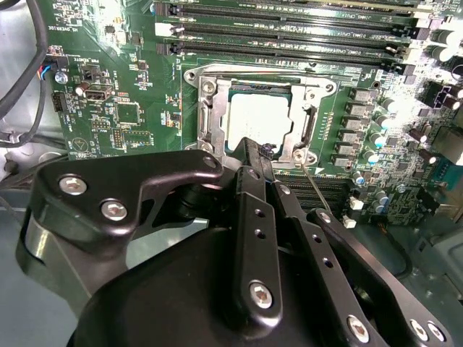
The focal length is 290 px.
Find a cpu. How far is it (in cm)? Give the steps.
Location: (258, 119)
Edges: (229, 121), (291, 125)
Size in pixels = sqrt((291 - 229)^2 + (125 - 121)^2) = 62 px
True size: about 4.3 cm
Depth = focal length * true size / size in pixels = 290 * 4.3 / 62 = 20.1 cm
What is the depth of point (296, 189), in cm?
23.7
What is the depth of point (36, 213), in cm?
6.7
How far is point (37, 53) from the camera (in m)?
0.167
